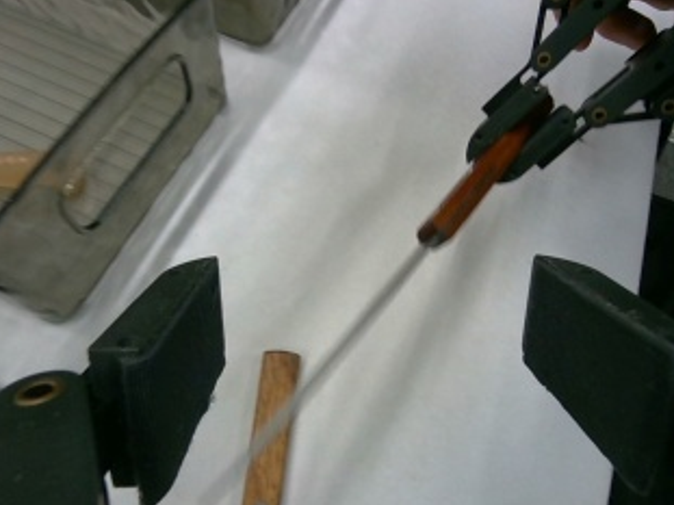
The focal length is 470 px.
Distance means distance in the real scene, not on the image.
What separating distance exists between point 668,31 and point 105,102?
20.0cm

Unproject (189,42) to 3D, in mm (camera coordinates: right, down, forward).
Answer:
(-63, -90, 202)

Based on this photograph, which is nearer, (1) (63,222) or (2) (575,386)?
(2) (575,386)

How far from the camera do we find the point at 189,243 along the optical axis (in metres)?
0.228

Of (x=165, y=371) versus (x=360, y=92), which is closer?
(x=165, y=371)

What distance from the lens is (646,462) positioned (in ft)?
0.219

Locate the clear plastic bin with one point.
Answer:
[96,157]

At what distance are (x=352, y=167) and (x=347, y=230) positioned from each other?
38 millimetres

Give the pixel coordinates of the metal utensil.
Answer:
[460, 198]

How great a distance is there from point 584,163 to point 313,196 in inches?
6.22

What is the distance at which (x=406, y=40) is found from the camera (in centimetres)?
29.9

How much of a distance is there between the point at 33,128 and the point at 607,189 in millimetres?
313

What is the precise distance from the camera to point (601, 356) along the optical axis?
76 mm

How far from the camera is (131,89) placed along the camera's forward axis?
0.179m

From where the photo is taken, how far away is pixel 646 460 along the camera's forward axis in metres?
0.067

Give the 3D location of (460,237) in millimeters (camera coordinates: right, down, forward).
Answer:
(64, -8, 242)

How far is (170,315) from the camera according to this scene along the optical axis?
75 mm

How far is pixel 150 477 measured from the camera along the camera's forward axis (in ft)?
0.229

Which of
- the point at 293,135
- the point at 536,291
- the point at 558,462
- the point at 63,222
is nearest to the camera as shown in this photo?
the point at 536,291
